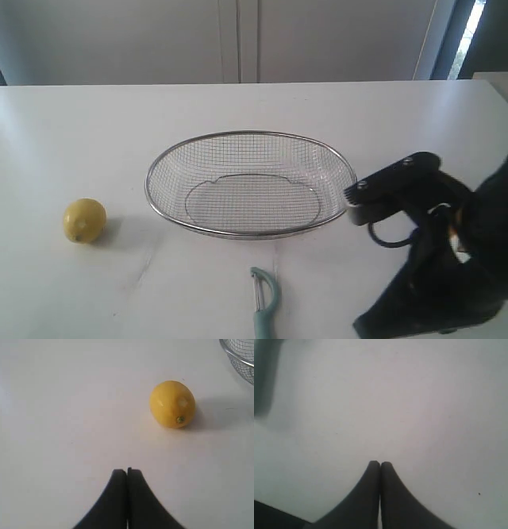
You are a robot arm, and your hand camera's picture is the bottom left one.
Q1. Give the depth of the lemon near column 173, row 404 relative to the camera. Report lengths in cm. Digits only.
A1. 28.2

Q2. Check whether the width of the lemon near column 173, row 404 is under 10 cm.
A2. yes

